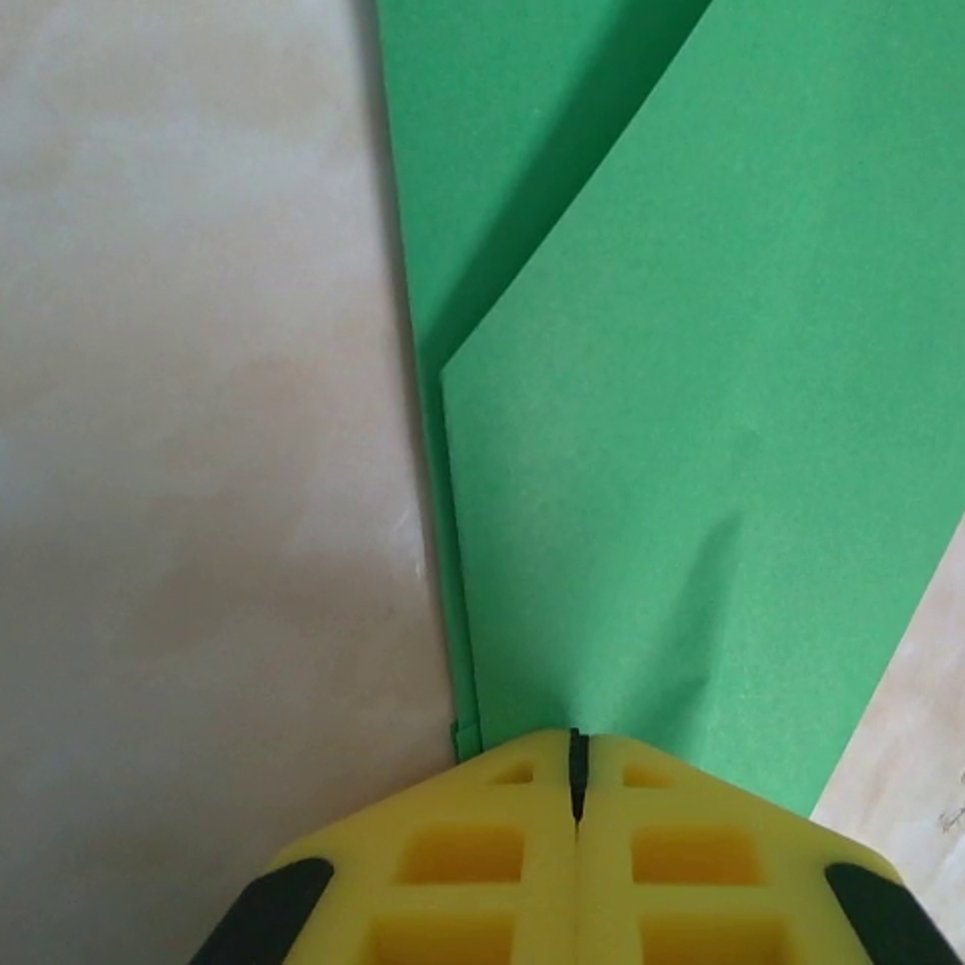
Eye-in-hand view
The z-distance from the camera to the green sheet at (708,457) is 9.7 cm.
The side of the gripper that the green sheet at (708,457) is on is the right.
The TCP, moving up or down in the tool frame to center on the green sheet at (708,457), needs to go 3.3 cm up.
